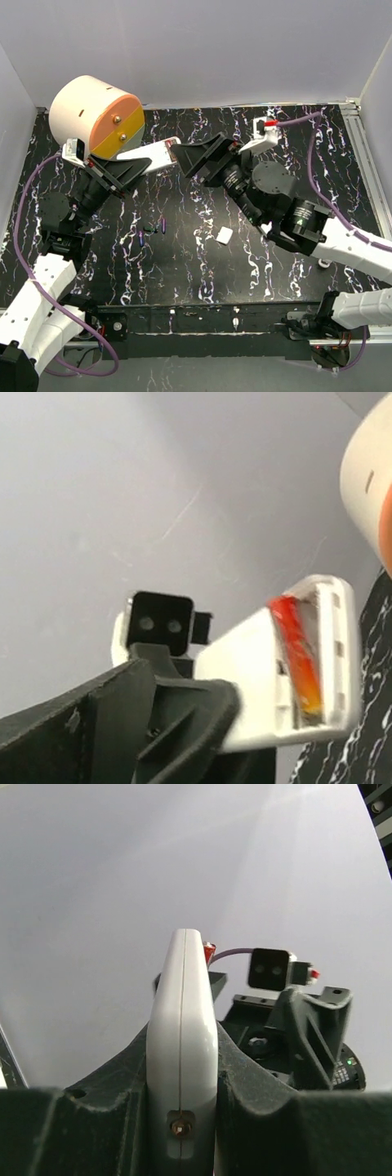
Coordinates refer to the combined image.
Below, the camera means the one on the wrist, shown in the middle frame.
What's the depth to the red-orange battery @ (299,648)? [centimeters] 17.2 centimeters
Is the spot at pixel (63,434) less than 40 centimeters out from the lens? no
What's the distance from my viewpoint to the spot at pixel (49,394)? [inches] 27.4 inches
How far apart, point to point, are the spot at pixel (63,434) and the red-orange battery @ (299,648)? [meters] 0.597 meters
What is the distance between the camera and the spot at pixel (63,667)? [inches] 27.1 inches
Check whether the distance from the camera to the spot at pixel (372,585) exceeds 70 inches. no
